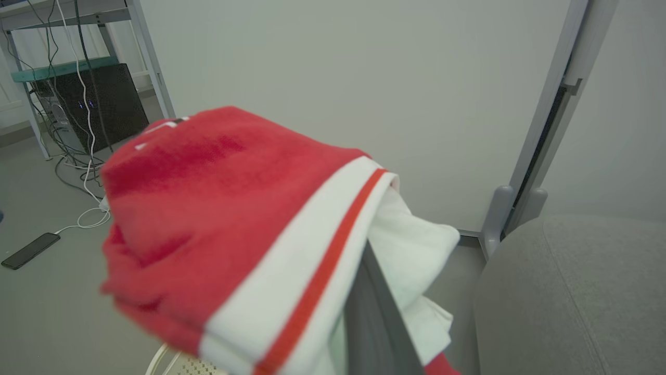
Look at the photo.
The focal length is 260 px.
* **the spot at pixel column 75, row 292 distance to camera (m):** 0.693
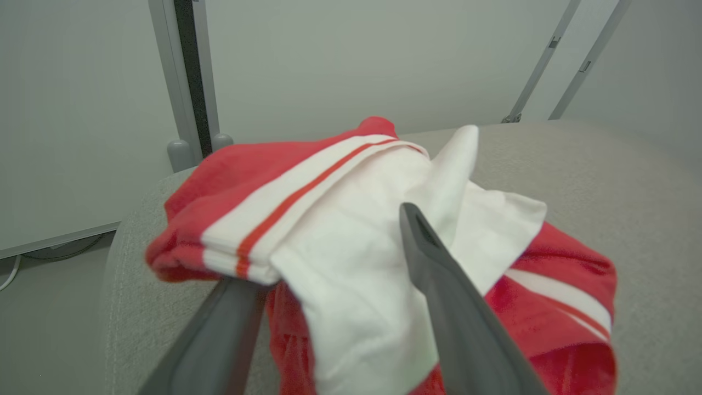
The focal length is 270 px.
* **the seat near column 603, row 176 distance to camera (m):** 0.353
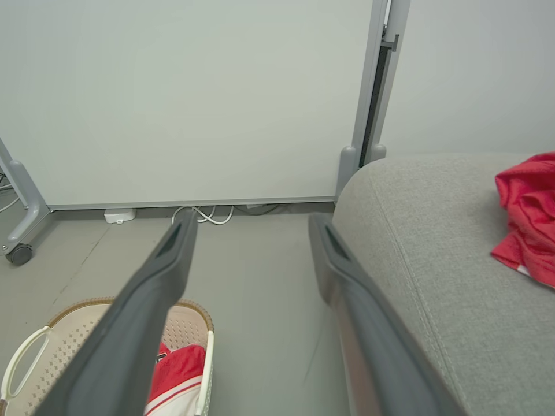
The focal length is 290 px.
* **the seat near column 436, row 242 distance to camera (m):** 0.322
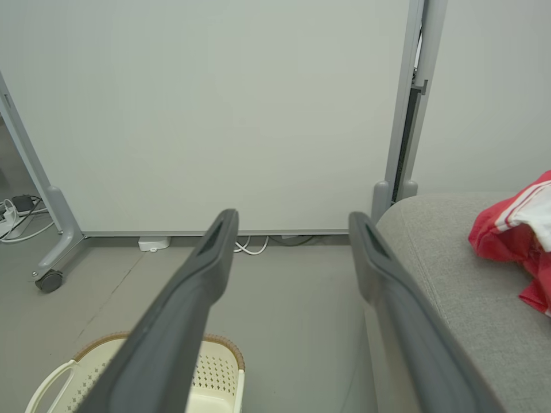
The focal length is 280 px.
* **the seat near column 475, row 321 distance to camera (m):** 0.260
